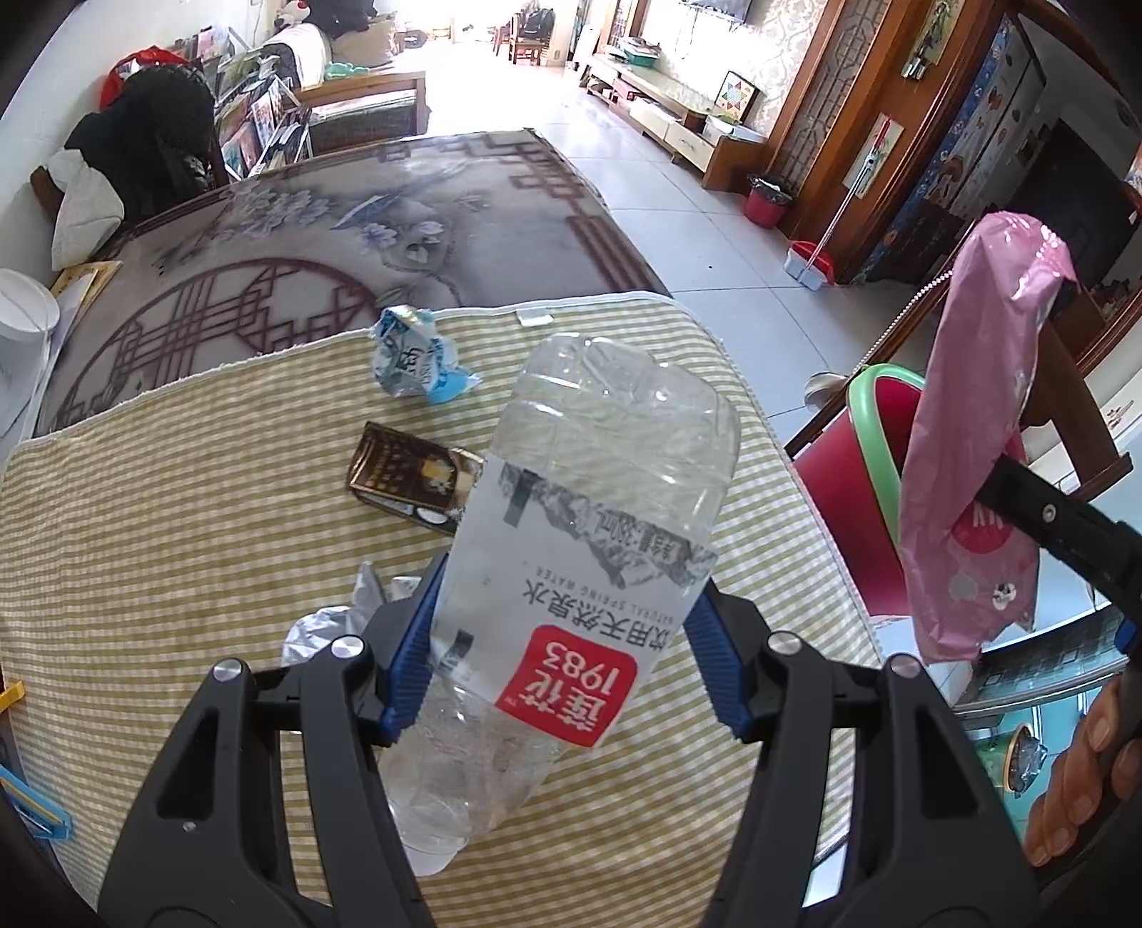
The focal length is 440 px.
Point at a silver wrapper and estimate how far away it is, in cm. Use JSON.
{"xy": [329, 622], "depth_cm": 16.6}
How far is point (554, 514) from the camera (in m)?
0.085
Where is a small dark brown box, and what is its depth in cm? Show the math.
Position in the image: (411, 475)
Opposite edges: (396, 515), (426, 439)
Size in the image = √((426 − 396)² + (515 − 439)²) = 82 px
True size ≈ 4.7 cm
Depth = focal length × true size ÷ size in the image = 440 × 4.7 ÷ 82 = 25.2 cm
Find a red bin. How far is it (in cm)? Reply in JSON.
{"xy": [857, 500], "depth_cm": 27.3}
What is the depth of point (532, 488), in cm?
8.8
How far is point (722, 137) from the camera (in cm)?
185.4
